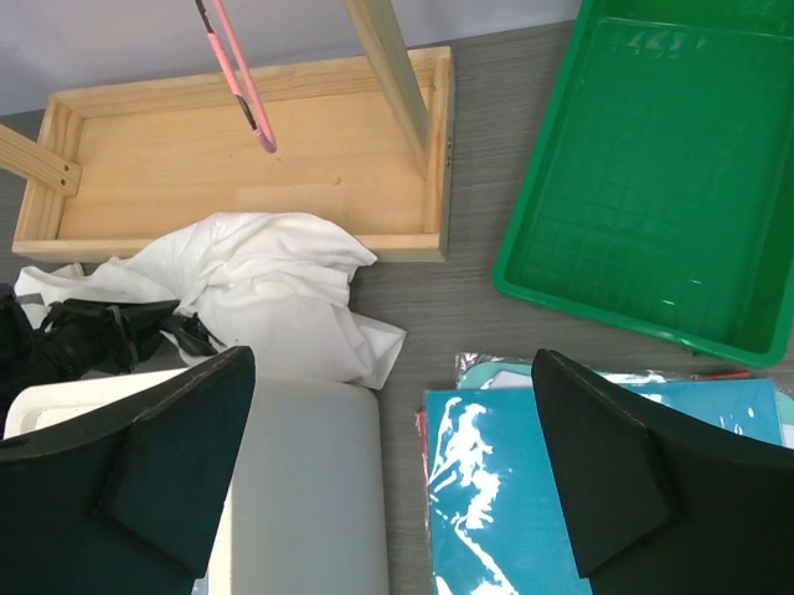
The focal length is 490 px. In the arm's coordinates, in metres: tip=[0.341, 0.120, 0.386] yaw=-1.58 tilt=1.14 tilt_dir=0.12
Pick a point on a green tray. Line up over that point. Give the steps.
Green tray: pixel (651, 228)
Where the gripper would land: (486, 401)
Gap right in the image: about 0.170 m
Gap up in the image: about 0.173 m
Image right, in the arm's axes = (cos(yaw), sin(yaw)) = (cos(-1.58), sin(-1.58)) = (-0.009, -1.000)
Image up, in the arm's axes = (-sin(yaw), cos(yaw)) = (1.000, -0.009)
Move = gap right * image right + gap up * image up = 0.170 * (-0.009, -1.000) + 0.173 * (1.000, -0.009) = (0.171, -0.172) m
Target = tip + move = (0.341, 0.120) + (0.171, -0.172) = (0.512, -0.052) m
Length of the move = sqrt(0.171^2 + (-0.172)^2) = 0.243 m
Lined up already (within 0.02 m)? 0.243 >= 0.02, so no
